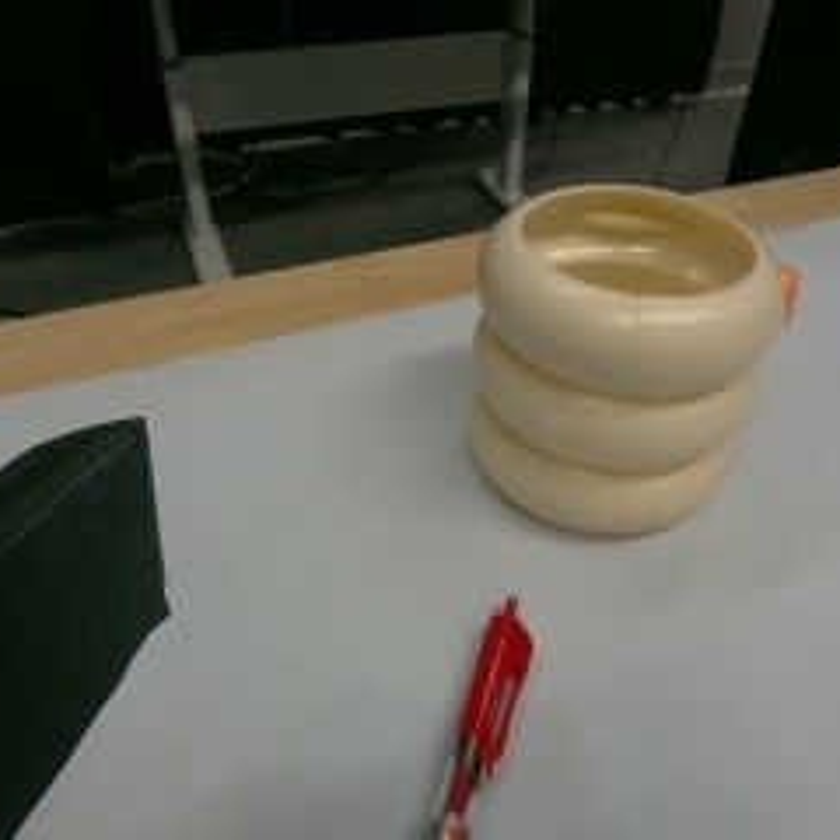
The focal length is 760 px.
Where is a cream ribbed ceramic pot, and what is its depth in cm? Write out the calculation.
Pixel: (652, 267)
Endpoints: (539, 516), (673, 193)
Size in pixels = √((673 - 539)² + (516 - 193)²) = 350 px
True size ≈ 13.1 cm
Distance from the camera = focal length × true size / size in pixels = 760 × 13.1 / 350 = 28.4 cm
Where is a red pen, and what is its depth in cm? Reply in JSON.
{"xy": [502, 666], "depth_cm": 23.4}
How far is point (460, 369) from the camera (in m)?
0.364
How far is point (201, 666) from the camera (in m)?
0.240
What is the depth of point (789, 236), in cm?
48.1
